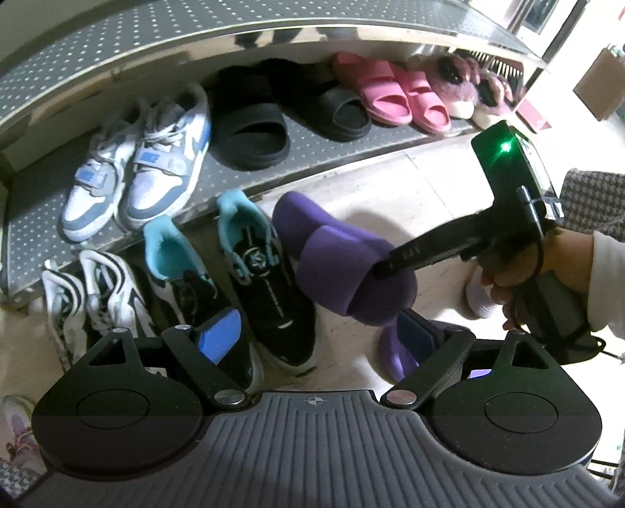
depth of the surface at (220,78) 47.9 centimeters
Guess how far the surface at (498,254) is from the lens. 19.0 centimeters
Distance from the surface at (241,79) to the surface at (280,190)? 22.1 centimeters
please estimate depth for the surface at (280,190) 48.5 centimeters
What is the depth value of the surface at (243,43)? 20.5 centimeters
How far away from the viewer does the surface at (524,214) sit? 14.6 centimeters
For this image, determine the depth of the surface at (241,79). 45.1 centimeters
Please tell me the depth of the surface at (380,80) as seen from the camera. 53.2 centimeters
